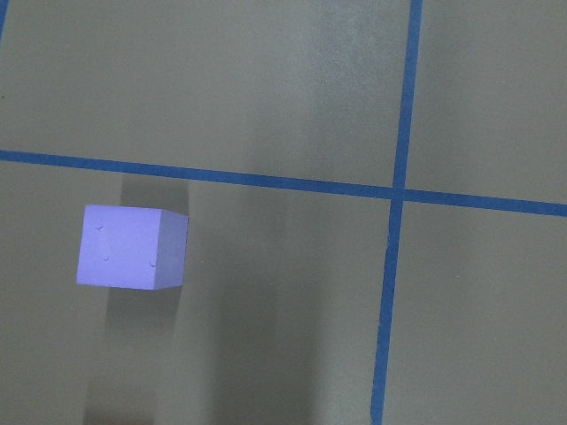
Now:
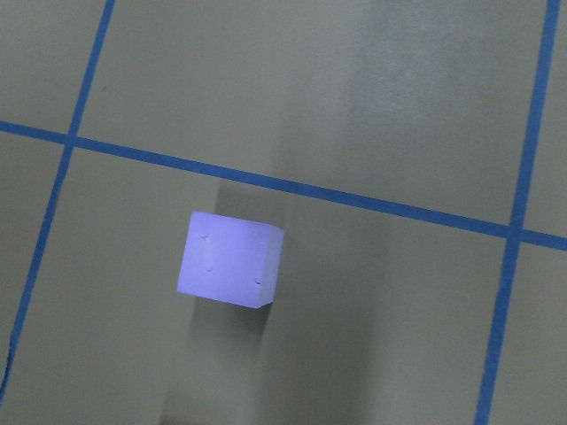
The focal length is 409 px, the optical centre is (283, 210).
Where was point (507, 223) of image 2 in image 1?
[390, 185]
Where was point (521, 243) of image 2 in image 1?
[403, 202]
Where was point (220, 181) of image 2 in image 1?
[122, 176]
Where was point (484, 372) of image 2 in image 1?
[382, 326]
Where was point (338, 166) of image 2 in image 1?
[233, 149]
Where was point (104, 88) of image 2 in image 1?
[2, 97]
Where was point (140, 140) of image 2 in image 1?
[41, 144]
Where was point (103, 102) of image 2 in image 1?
[1, 110]
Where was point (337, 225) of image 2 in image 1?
[237, 205]
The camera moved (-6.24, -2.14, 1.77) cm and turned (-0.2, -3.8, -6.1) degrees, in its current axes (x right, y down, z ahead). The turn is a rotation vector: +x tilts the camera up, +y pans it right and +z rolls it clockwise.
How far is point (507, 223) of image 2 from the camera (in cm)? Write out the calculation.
Match in image 1: (390, 185)
Lens distortion: small
Without the rotation = (390, 185) rotated by (0.2, 3.8, 6.1) degrees = (422, 196)
Disparity in x = 422 - 507 = -85 px
Pixels from centre = 422 - 283 = 139 px
Depth = (focal length * move right - pixels from centre * move ahead) / disparity = (409 * (-6.24) - 139 * 1.77) / (-85) = (-2552.16 - 246.03) / (-85) = -2798.19 / (-85) = 32.9 cm
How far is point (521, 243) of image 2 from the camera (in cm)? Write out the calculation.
Match in image 1: (403, 202)
Lens distortion: small
Without the rotation = (403, 202) rotated by (0.2, 3.8, 6.1) degrees = (433, 215)
Disparity in x = 433 - 521 = -88 px
Pixels from centre = 433 - 283 = 150 px
Depth = (focal length * move right - pixels from centre * move ahead) / disparity = (409 * (-6.24) - 150 * 1.77) / (-88) = (-2552.16 - 265.5) / (-88) = -2817.66 / (-88) = 32.0 cm
